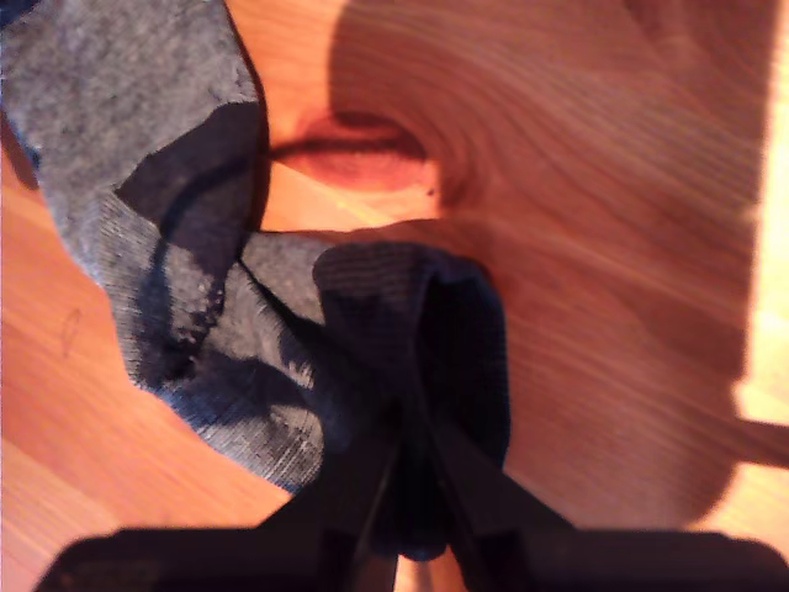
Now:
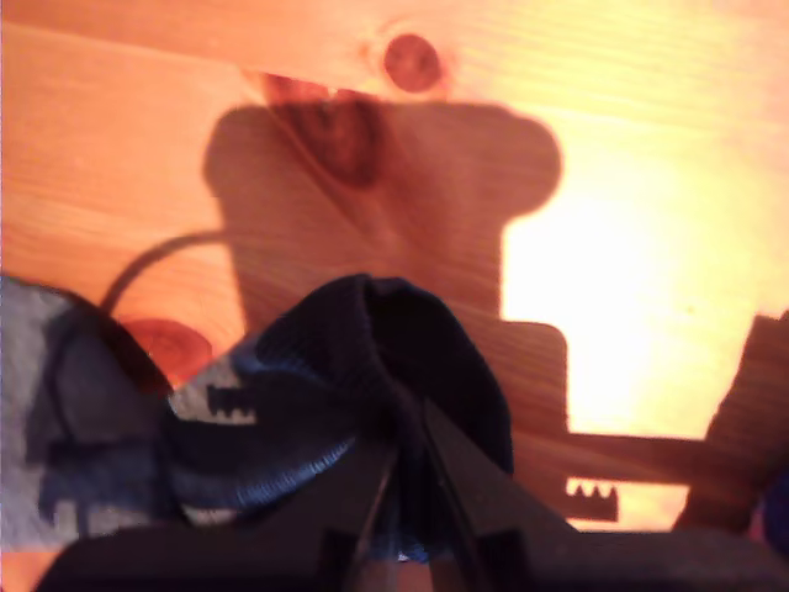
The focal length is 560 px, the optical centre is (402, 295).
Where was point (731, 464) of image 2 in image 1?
out of view
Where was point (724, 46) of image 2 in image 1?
out of view
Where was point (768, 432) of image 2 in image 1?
out of view
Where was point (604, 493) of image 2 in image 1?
out of view
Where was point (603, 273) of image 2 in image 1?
out of view
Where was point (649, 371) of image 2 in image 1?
out of view
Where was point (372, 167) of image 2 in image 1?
out of view
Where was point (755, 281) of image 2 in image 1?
out of view
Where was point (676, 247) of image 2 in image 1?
out of view
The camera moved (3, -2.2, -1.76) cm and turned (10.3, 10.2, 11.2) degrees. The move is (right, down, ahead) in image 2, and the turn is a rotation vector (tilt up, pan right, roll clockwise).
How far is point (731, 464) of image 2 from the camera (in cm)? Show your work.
Match in image 1: out of view, so can't triangulate
Estimated depth ≈ 14.0 cm
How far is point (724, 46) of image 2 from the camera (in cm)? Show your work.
Match in image 1: out of view, so can't triangulate
Estimated depth ≈ 13.3 cm
